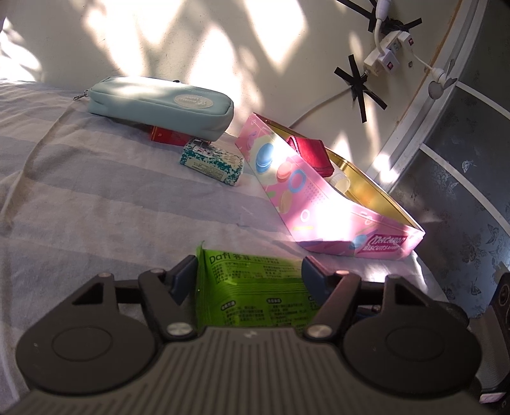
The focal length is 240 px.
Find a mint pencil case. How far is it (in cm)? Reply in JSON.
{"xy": [159, 105], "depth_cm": 27.3}
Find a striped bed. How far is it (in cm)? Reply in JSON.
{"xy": [96, 198], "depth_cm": 16.3}
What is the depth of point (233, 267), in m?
0.143
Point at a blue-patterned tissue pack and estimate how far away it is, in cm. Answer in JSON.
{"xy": [212, 161], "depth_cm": 27.4}
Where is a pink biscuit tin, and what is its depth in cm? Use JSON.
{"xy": [319, 204], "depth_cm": 23.9}
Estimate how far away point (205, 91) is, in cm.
32.4
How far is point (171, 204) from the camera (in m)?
0.208
